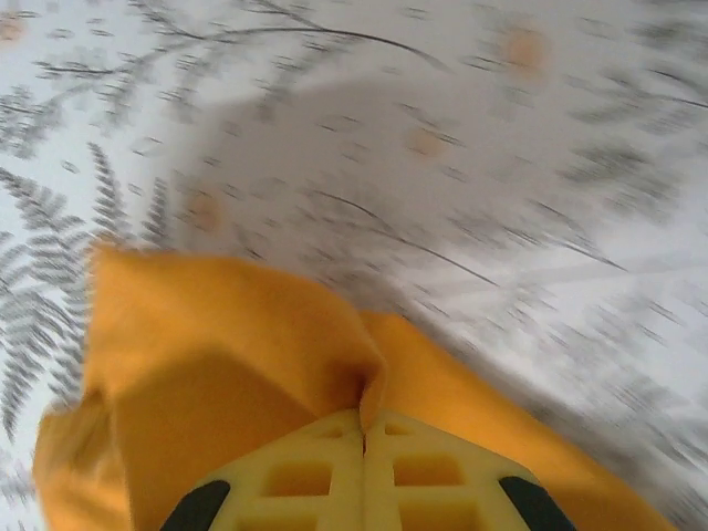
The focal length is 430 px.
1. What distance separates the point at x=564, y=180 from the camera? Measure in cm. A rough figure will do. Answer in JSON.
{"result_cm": 14}
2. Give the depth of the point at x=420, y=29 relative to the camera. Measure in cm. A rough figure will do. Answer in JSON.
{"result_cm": 14}
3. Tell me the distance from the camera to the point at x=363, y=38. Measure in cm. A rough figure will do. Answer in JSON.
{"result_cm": 14}
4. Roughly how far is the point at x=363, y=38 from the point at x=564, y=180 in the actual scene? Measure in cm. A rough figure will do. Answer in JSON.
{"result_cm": 8}
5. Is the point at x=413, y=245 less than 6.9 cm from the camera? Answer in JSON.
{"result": false}
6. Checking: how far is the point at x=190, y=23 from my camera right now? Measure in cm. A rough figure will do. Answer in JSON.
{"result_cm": 15}
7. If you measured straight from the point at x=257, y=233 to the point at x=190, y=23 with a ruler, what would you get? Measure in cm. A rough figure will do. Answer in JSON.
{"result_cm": 8}
